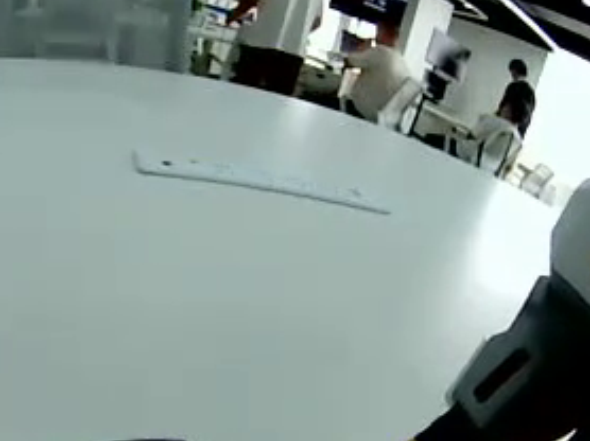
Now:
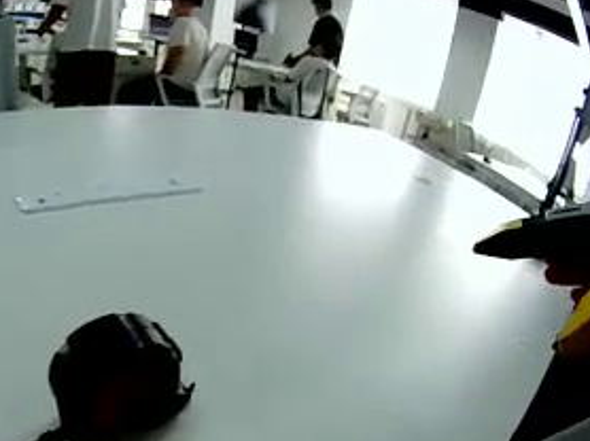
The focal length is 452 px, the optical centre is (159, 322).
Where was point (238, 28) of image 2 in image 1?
[429, 69]
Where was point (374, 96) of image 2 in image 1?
[548, 178]
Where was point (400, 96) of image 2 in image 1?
[573, 184]
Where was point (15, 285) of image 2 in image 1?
[55, 272]
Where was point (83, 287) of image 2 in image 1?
[165, 308]
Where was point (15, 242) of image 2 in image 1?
[92, 208]
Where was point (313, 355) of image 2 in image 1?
out of view
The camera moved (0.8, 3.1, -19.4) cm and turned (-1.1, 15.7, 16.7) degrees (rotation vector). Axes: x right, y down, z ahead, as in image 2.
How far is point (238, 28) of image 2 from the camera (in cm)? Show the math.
Match in image 1: (429, 69)
Lens distortion: too large to triangulate
Estimated depth ~ 472.7 cm
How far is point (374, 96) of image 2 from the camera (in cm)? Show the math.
Match in image 1: (548, 178)
Lens distortion: too large to triangulate
Estimated depth ~ 433.4 cm
